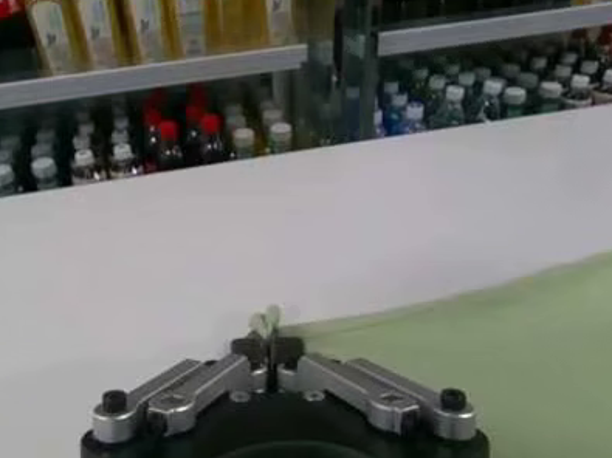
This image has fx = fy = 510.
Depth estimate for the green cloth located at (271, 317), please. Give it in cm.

I'd say 24.2 cm.

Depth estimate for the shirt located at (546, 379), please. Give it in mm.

It's about 223 mm away.

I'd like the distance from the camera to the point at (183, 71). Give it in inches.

Roughly 31.8 in.

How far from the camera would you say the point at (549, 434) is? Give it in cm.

I'd say 20.2 cm.

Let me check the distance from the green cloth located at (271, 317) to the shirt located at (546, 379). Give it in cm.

It's about 11.6 cm.

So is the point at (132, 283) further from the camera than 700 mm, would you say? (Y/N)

N

